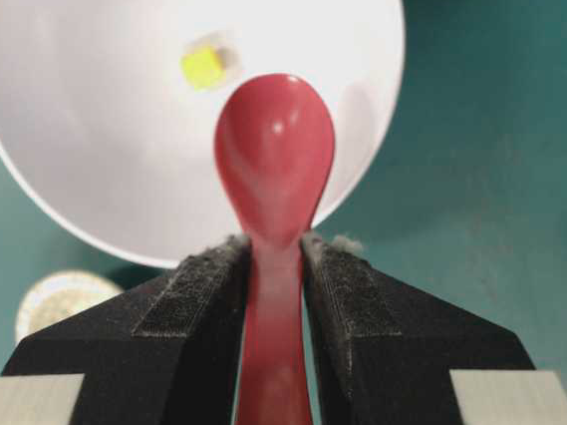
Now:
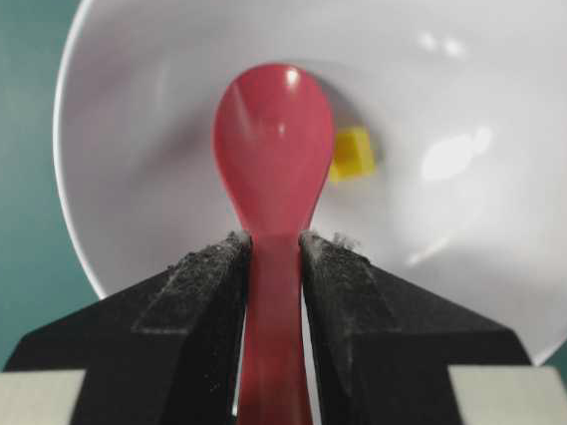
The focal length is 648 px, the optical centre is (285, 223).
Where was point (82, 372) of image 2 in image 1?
on the gripper
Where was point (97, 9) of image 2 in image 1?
out of view
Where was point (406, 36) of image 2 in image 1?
out of view
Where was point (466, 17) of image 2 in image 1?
out of view
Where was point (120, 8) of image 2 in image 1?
out of view
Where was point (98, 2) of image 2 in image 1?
out of view
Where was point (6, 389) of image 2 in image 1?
on the gripper
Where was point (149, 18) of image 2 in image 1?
out of view
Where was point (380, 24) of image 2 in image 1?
out of view
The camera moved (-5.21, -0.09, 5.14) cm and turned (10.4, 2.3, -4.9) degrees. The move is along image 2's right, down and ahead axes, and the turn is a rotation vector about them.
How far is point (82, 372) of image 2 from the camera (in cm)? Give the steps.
Match in image 1: it moves with the camera, so can't triangulate
Depth ≈ 7.9 cm
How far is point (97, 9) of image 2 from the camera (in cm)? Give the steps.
Match in image 1: out of view, so can't triangulate
Depth ≈ 19.4 cm
